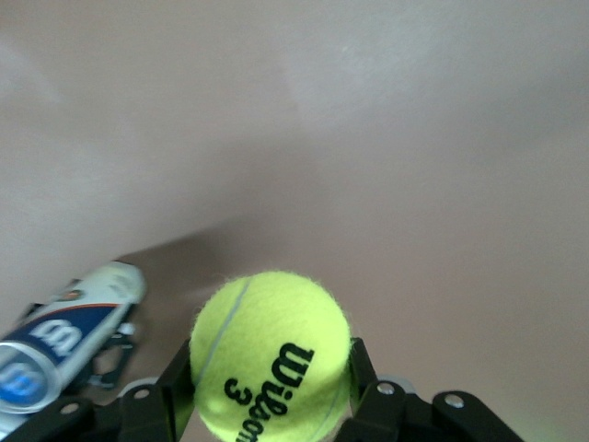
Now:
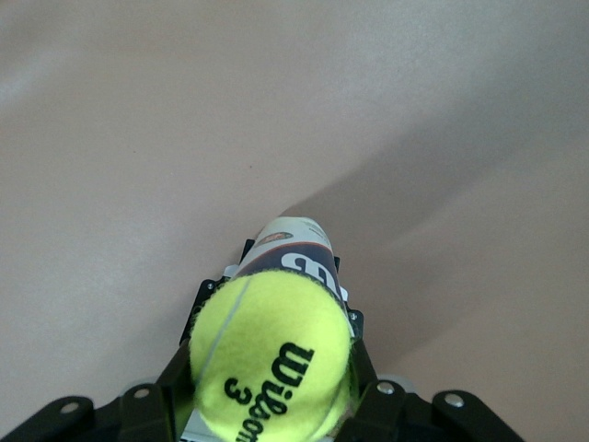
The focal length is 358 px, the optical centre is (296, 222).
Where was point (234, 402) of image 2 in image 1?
moved
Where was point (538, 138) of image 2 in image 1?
[299, 251]
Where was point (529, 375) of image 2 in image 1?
hidden
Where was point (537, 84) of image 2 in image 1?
[303, 216]
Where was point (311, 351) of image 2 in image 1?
moved
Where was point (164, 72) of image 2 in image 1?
[42, 142]
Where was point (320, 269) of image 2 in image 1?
[67, 333]
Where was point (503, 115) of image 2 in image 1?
[278, 230]
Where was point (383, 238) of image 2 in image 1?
[185, 289]
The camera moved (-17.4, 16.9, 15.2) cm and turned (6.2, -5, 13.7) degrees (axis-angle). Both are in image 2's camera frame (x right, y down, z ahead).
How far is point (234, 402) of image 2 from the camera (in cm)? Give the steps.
Same point in image 1: it moved, so can't triangulate
Estimated depth ≈ 11.6 cm
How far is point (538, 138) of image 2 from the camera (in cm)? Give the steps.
Same point in image 1: (299, 251)
Lens distortion: small
Without the rotation = (299, 251) rotated by (-6.2, 5, -13.7) degrees = (342, 285)
Parallax in x = 342 − 538 = -196 px
Pixels from centre = 342 − 296 = 46 px
Depth = (focal length × move right − pixels from centre × move ahead) ÷ parallax = (358 × (-17.4) − 46 × 15.2) ÷ (-196) = (-6229.2 − 699.2) ÷ (-196) = -6928.4 ÷ (-196) = 35.3 cm
